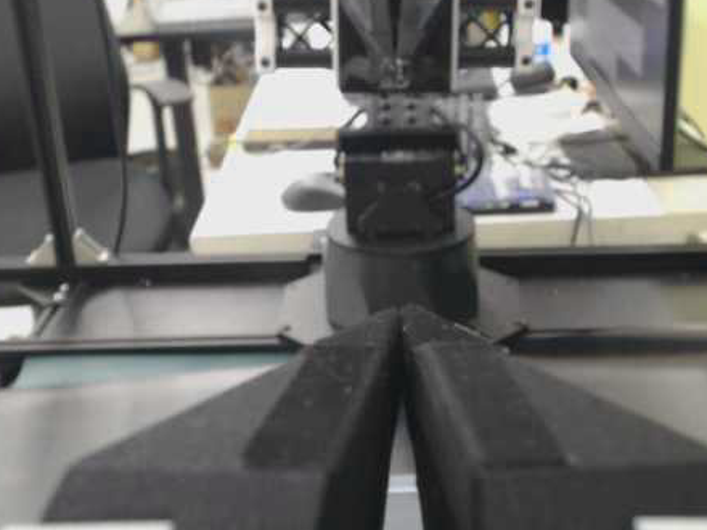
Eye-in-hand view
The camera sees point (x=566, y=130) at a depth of 1.321m.
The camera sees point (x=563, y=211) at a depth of 1.104m.
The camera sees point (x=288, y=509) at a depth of 0.080m.
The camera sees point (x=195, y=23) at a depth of 1.921m.
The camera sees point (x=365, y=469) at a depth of 0.112m.
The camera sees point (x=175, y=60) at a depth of 1.904m.
